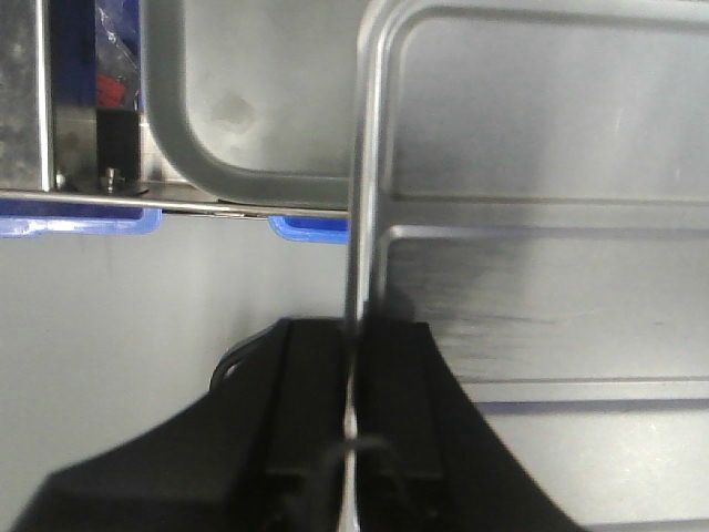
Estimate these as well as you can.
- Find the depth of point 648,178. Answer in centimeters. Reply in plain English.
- Point 648,178 sits 12.9 cm from the camera.
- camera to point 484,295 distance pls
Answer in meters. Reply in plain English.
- The range from the camera to point 484,295 is 0.132 m.
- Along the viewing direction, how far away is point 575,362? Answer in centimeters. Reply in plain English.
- From where the picture was taken, point 575,362 is about 13.9 cm away.
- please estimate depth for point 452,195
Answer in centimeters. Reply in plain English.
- Relative to the camera, point 452,195 sits at a depth of 12.6 cm.
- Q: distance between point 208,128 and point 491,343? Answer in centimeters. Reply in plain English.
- A string stretched from point 208,128 to point 491,343 would measure 14.2 cm.
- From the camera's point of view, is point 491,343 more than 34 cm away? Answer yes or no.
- no
